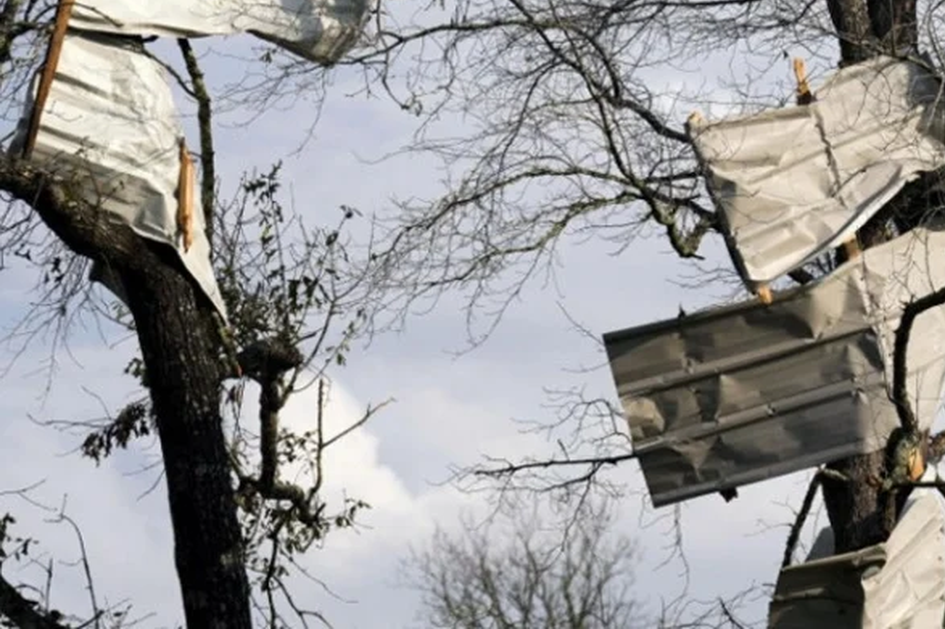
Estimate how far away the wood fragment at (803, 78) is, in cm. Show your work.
Opposite edges: (799, 57), (805, 104)
Real size ≈ 22.0 cm
Size in pixels = sqrt((805 - 799)^2 + (104 - 57)^2) = 47 px
Focal length ≈ 3900 px
Depth = focal length * real size / size in pixels = 3900 * 22.0 / 47 = 1825.5 cm
